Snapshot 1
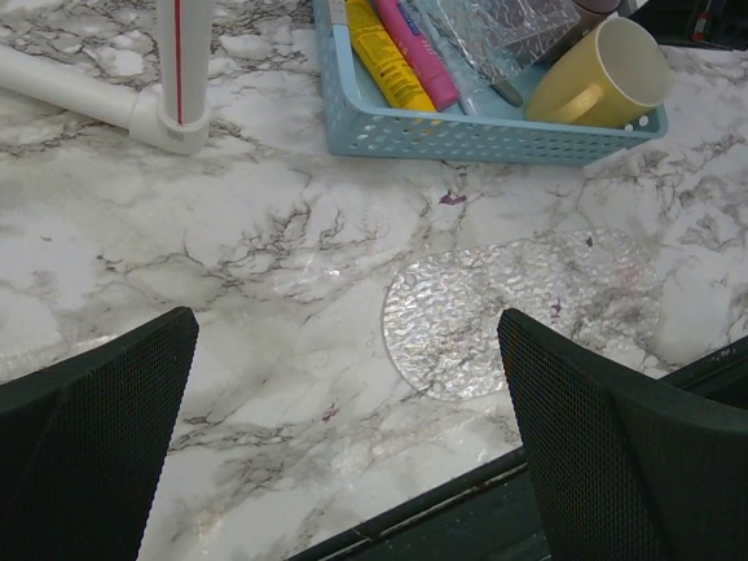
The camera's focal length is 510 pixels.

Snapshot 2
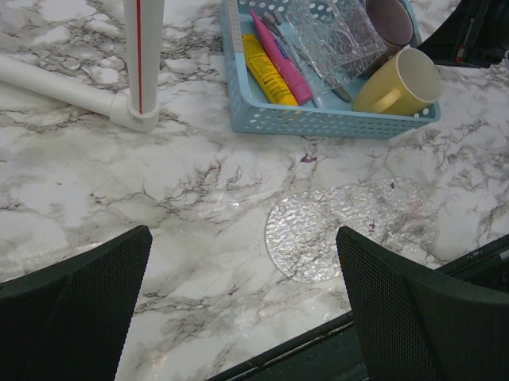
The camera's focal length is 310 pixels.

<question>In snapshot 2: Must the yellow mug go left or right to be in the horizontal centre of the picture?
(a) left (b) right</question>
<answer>a</answer>
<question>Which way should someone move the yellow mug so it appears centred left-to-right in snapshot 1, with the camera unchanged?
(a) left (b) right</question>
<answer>a</answer>
